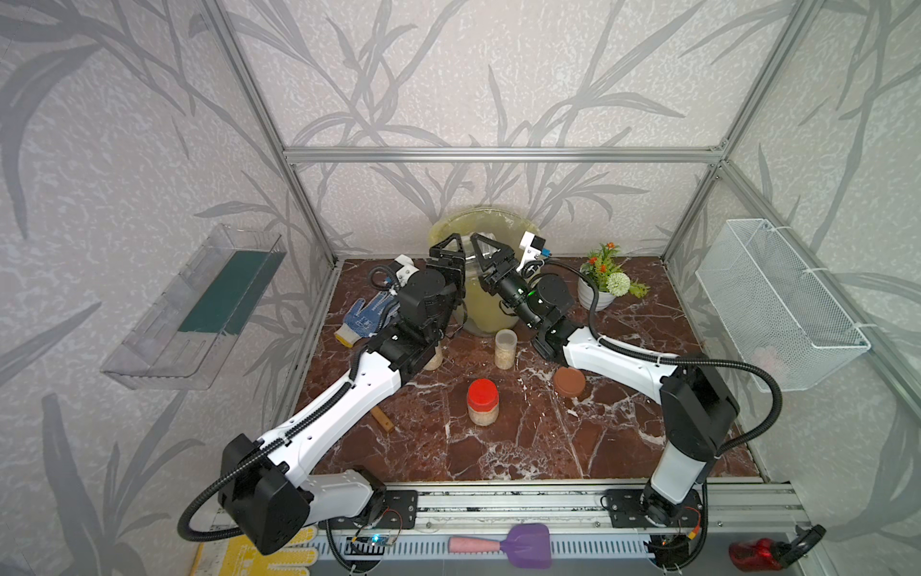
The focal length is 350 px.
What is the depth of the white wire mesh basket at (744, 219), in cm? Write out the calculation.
Opposite edges: (724, 219), (765, 219)
Physical span ≈ 9.8 cm
Span in pixels = 765 - 724 = 41 px
Depth = focal length · physical span / span in pixels = 350 · 9.8 / 41 = 83.7 cm
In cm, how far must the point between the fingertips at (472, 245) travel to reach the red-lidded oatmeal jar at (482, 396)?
33.4
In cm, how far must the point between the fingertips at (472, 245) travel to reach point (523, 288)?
13.9
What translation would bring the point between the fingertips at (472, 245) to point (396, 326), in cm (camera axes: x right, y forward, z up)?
-11.9, -13.5, -15.0
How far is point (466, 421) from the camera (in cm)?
87.2
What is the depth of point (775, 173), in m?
0.822
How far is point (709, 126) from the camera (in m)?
0.921
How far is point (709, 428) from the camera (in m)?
0.476
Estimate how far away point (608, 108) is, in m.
0.892
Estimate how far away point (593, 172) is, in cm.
103.3
